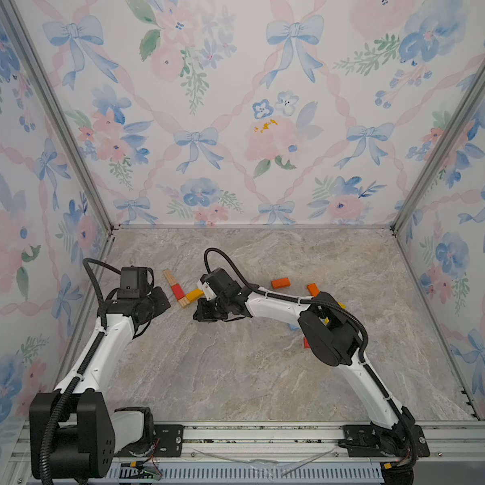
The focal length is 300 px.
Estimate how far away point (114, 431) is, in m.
0.466
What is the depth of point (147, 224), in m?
1.264
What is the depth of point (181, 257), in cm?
113.8
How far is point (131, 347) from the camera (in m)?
0.915
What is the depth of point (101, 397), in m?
0.420
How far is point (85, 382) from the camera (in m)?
0.444
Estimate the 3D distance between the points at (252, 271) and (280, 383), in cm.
39.7
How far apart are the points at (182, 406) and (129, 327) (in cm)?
36.3
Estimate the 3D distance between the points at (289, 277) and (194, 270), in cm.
34.4
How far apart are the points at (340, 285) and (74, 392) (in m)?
0.878
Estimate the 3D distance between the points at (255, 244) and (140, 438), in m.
0.750
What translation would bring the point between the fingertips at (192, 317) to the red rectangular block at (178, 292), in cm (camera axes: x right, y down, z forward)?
-6.1, -7.4, 6.8
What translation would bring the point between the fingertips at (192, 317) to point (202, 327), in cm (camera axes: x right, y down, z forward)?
3.1, 3.1, -1.1
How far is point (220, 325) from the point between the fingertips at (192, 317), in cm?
9.1
